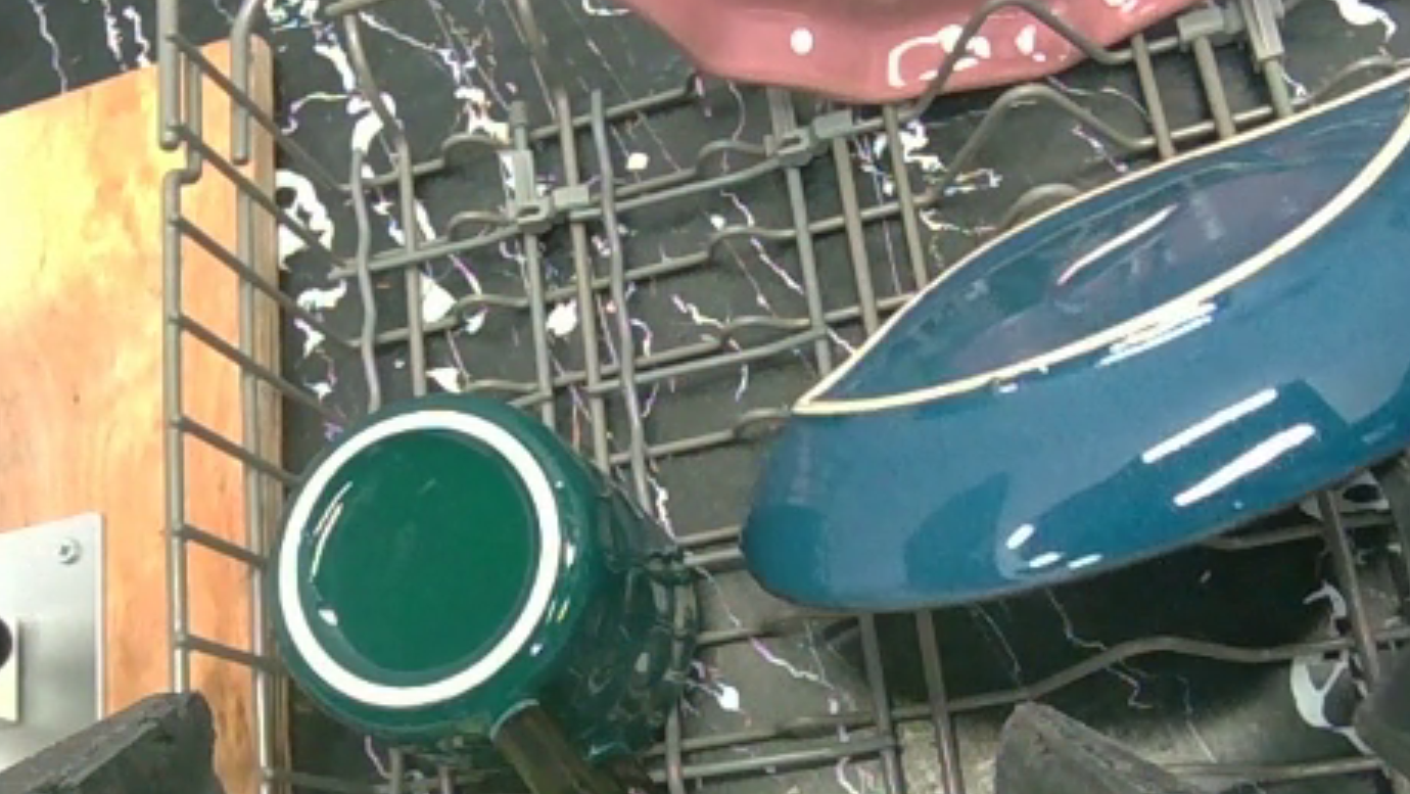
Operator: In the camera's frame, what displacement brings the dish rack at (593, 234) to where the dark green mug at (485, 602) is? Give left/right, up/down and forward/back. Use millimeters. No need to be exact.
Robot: left by 21, down by 113, back by 127
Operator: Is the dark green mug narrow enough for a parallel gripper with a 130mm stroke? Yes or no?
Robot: Yes.
